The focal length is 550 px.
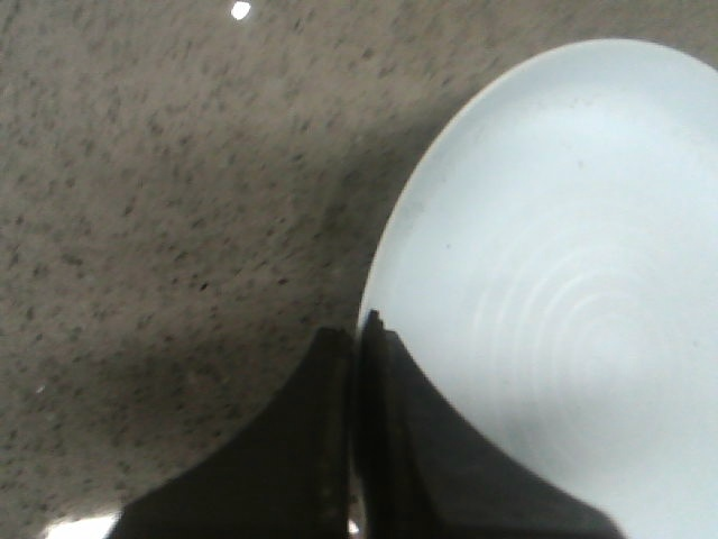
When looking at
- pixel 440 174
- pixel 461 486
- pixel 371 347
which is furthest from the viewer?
pixel 440 174

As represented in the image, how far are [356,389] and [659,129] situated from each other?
0.442 feet

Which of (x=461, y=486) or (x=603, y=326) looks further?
(x=603, y=326)

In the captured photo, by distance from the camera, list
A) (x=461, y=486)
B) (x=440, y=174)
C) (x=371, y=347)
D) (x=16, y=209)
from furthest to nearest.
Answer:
1. (x=16, y=209)
2. (x=440, y=174)
3. (x=371, y=347)
4. (x=461, y=486)

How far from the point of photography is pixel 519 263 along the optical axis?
162mm

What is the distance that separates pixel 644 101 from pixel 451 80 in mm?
66

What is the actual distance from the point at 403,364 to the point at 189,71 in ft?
0.455

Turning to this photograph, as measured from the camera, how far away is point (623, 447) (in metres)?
0.171

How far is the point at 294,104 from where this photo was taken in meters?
0.195

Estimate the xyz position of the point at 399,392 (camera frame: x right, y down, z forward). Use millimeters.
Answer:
(7, 24, 91)

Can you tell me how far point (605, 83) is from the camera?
16.7 cm

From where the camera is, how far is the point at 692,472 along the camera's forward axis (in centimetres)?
18.0

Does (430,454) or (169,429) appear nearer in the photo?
(430,454)

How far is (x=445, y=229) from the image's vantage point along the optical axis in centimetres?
15.4

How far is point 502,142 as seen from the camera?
161mm

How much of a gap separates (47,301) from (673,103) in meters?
0.205

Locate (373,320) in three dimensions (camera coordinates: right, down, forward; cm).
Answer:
(0.3, 1.8, 13.0)

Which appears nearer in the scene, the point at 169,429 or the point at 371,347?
the point at 371,347

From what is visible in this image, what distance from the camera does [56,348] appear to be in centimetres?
16.8

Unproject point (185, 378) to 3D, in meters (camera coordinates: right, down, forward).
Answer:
(-0.054, 0.042, 0.172)

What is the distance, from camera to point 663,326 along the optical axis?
179 mm

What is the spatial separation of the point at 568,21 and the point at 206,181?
0.505ft
